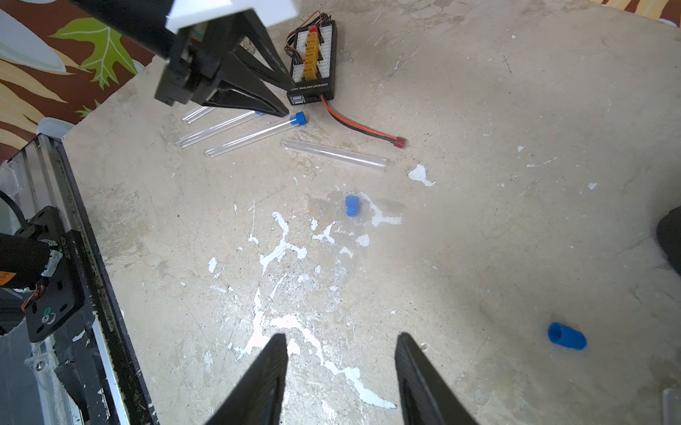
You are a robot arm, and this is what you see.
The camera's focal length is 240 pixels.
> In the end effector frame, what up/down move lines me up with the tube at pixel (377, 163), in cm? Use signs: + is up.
+0.6
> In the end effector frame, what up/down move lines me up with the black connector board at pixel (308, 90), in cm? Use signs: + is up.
+8.0
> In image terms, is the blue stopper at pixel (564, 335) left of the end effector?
No
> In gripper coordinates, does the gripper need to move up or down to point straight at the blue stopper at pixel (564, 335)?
down
